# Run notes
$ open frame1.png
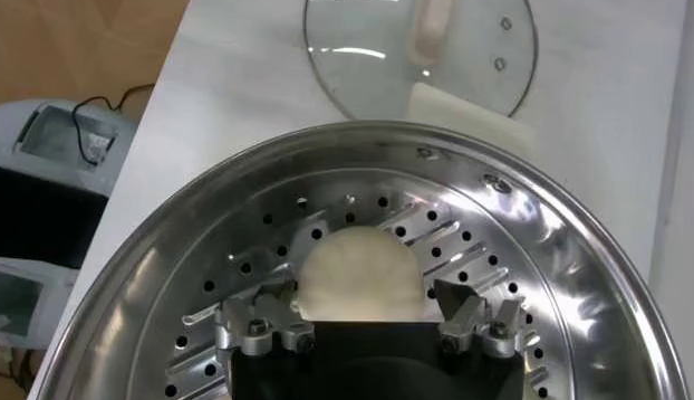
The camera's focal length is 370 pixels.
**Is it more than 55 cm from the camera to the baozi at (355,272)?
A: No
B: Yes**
A

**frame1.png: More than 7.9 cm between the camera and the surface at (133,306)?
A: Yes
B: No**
A

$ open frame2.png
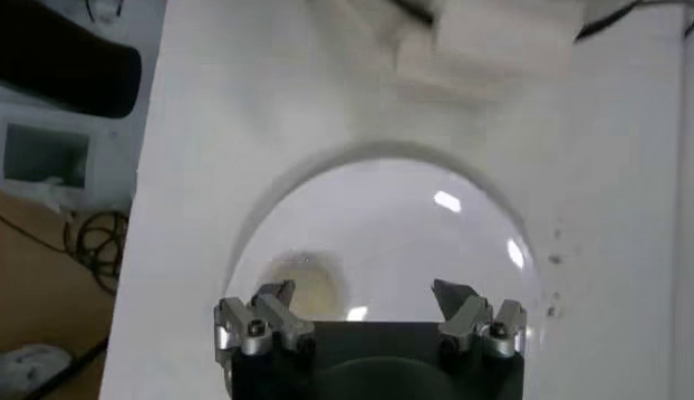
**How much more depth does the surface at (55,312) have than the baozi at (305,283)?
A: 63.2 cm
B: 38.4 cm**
A

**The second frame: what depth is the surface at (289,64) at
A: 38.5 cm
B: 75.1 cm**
A

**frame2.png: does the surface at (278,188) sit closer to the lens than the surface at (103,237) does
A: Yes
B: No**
A

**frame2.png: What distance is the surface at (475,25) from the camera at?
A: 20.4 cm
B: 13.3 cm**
A

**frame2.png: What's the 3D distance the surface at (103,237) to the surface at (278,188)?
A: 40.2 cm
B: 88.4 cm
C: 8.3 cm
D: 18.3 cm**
B

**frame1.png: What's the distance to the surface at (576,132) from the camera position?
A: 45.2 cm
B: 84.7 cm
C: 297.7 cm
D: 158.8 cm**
A

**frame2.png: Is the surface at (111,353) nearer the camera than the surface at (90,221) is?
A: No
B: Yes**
B

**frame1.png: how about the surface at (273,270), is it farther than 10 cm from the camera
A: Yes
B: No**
A

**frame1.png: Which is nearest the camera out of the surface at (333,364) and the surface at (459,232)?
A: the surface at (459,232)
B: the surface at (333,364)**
B

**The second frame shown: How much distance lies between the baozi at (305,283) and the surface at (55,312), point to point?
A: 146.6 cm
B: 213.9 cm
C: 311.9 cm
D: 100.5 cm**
D

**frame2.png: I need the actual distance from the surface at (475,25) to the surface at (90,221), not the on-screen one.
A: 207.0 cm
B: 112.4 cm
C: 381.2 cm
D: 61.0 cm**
B

